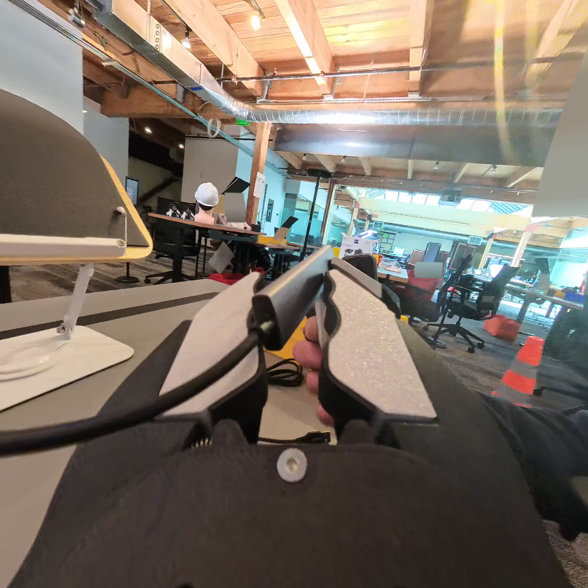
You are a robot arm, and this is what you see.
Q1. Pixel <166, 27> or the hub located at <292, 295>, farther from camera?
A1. Between pixel <166, 27> and the hub located at <292, 295>, the more distant from the lens is pixel <166, 27>.

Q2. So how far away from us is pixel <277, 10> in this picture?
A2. Measured from the camera, pixel <277, 10> is 9.7 ft away.

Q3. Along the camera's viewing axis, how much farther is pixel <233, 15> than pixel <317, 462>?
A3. Along the optical axis, pixel <233, 15> is offset behind pixel <317, 462> by 10.2 ft.

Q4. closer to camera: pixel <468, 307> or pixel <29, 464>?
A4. In the depth comparison of pixel <468, 307> and pixel <29, 464>, the closer one is pixel <29, 464>.

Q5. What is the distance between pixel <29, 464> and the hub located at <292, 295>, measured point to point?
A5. From pixel <29, 464> to the hub located at <292, 295> it is 1.0 ft.

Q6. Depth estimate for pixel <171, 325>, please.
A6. Pixel <171, 325> has a depth from the camera of 1.7 ft.

